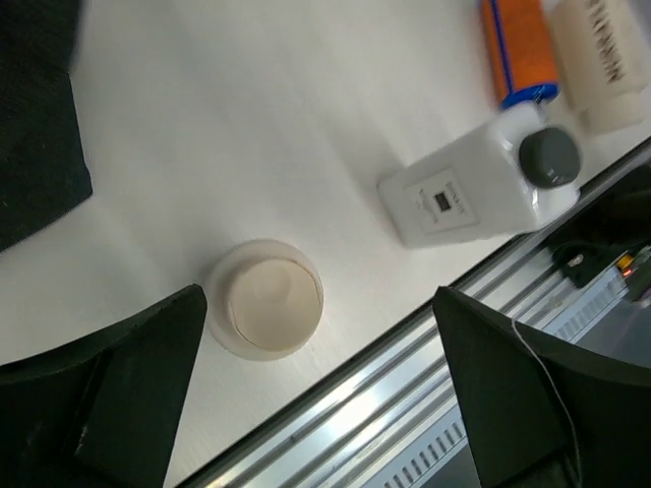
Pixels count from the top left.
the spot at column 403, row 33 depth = 41 centimeters
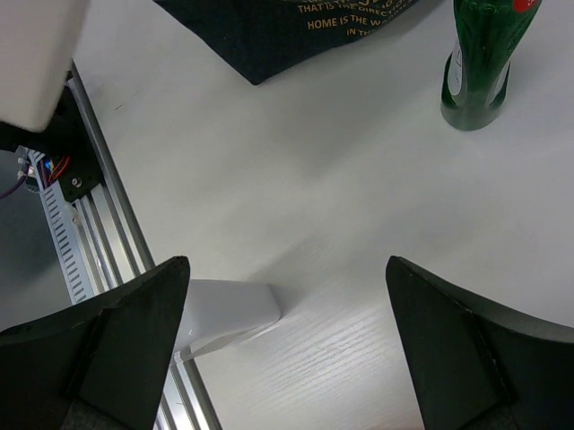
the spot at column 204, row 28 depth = 40 centimeters
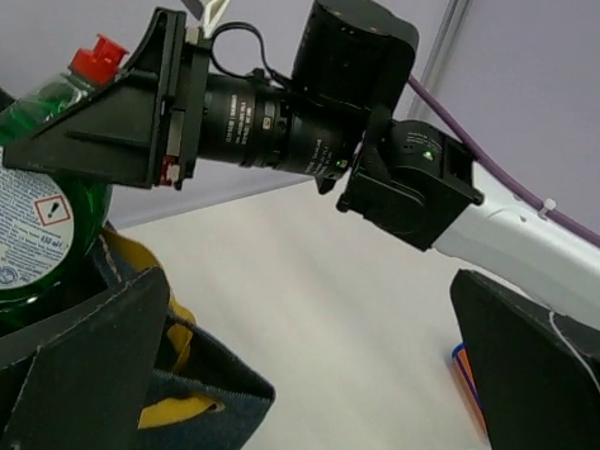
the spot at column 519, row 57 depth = 87 centimeters
